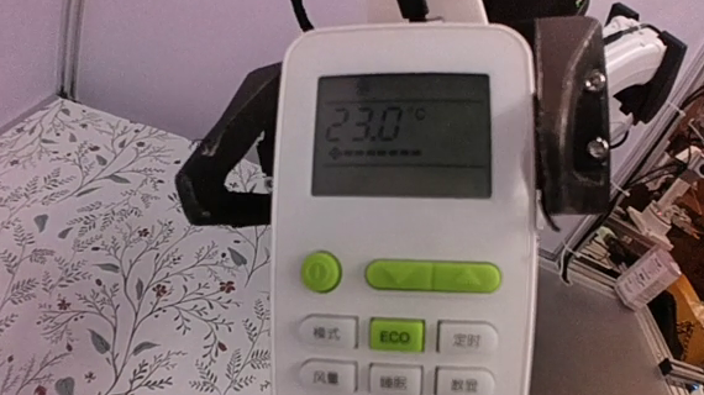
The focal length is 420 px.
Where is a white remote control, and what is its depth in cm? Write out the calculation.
Pixel: (404, 270)
Edges: (273, 287), (535, 287)
Size in pixels = 535 - 273 = 262 px
Real size ≈ 5.3 cm
Depth = focal length · real size / size in pixels = 420 · 5.3 / 262 = 8.5 cm
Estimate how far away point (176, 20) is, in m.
0.549
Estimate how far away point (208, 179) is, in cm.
11.0
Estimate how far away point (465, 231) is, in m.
0.080
